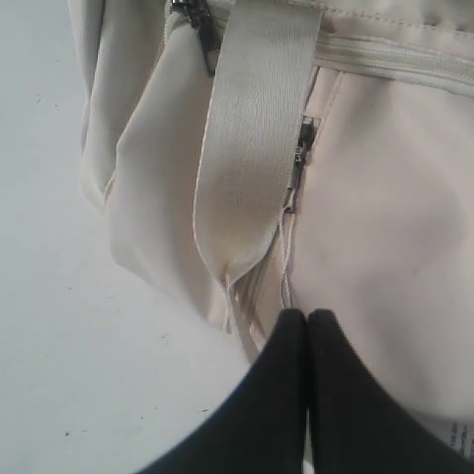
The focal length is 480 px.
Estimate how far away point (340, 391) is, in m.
0.080
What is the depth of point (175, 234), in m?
0.214
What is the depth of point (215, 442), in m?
0.066
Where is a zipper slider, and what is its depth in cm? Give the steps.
Pixel: (306, 135)
Endpoints: (287, 213), (310, 119)
Apparent size = √((310 - 287)² + (213 - 119)²) = 97 px
Physical size ≈ 4.2 cm
Depth = focal length × physical size / apparent size = 480 × 4.2 / 97 = 20.8 cm
